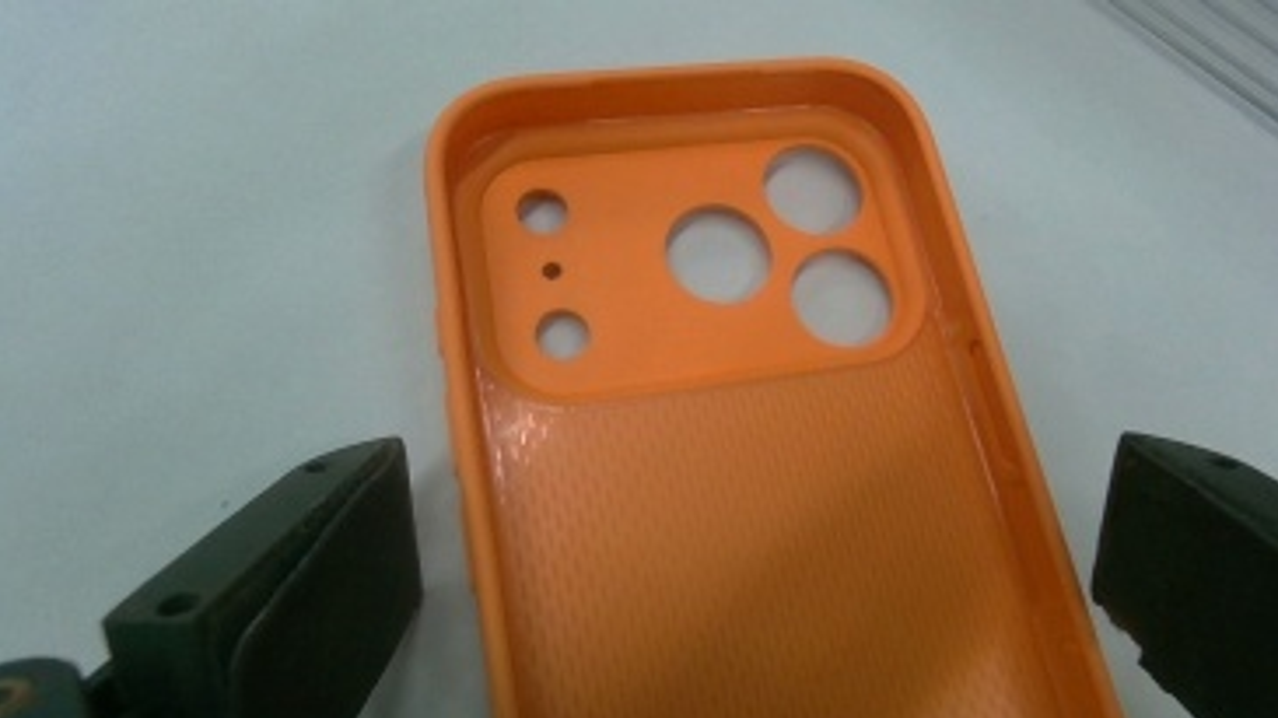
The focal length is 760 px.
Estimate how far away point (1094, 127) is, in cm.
14.2
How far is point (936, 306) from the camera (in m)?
0.122
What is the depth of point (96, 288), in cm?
10.6
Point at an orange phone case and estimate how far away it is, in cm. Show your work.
Location: (761, 509)
Endpoints: (464, 506), (1027, 434)
Size in pixels = sqrt((1027 - 464)^2 + (506 - 434)^2) = 568 px
Real size ≈ 7.9 cm
Depth = focal length * real size / size in pixels = 760 * 7.9 / 568 = 10.6 cm
